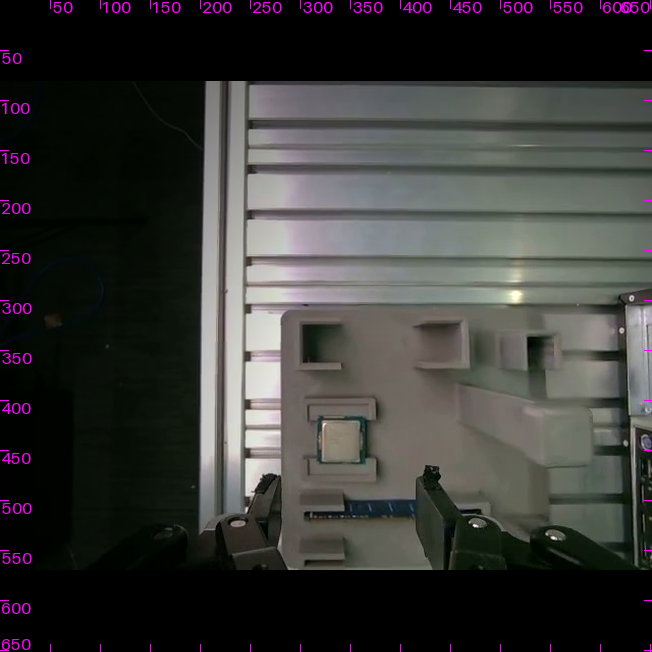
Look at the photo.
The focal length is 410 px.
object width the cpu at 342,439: 3.8 centimeters
